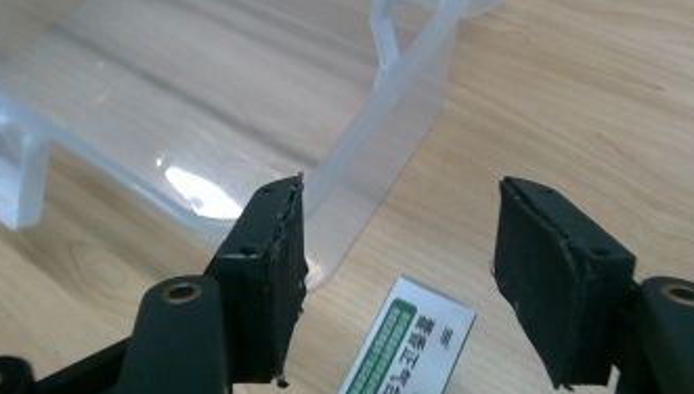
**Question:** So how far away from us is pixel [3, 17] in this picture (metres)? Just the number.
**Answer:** 0.372

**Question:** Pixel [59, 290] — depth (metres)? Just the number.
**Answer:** 0.257

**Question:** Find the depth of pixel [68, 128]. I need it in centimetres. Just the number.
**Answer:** 31.1

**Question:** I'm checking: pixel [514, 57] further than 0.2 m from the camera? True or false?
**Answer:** true

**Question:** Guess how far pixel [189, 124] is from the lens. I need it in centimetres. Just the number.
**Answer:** 30.5

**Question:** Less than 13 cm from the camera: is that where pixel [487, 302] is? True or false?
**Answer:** false

